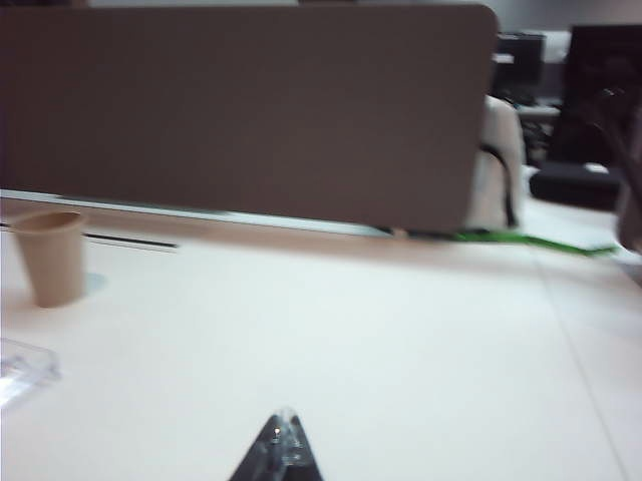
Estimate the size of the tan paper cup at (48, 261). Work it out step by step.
Physical size ≈ 10.9 cm
Endpoints: (48, 211), (48, 306)
Apparent size = 306 − 211 = 95 px
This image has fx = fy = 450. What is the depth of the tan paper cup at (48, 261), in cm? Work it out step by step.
Distance from the camera = focal length × physical size ÷ apparent size = 450 × 10.9 ÷ 95 = 51.6 cm
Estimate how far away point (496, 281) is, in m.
0.596
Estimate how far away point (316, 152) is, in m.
0.705
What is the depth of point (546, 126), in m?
3.412
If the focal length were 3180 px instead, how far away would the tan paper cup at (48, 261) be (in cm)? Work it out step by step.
Distance from the camera = focal length × physical size ÷ apparent size = 3180 × 10.9 ÷ 95 = 364.9 cm
